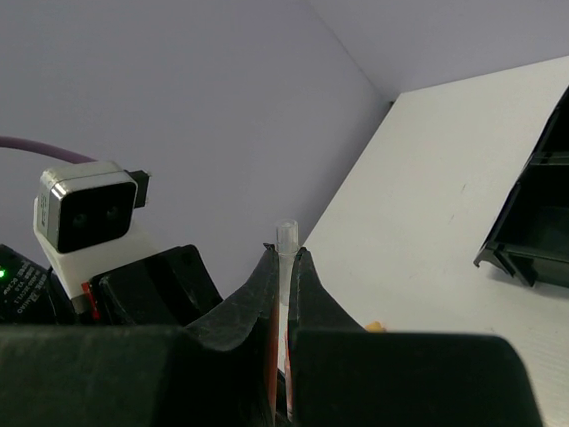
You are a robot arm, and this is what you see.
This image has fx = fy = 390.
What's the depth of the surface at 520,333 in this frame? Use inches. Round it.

16 inches.

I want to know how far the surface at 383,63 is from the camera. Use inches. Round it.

33 inches.

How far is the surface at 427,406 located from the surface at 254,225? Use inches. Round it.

30 inches.

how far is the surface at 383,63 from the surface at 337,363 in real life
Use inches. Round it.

36 inches.

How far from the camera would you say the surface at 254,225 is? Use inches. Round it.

31 inches.

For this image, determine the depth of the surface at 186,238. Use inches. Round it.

29 inches.

